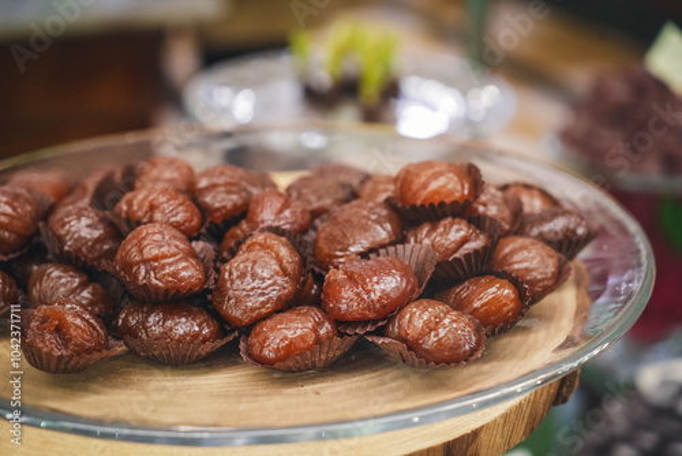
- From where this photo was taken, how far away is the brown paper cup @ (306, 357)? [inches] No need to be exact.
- The brown paper cup @ (306, 357) sits about 16 in away.
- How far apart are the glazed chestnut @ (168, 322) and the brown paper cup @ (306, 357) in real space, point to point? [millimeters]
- Best guess: 58 mm.
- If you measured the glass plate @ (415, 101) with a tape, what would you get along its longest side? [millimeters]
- close to 267 mm
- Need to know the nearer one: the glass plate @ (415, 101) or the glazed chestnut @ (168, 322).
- The glazed chestnut is nearer.
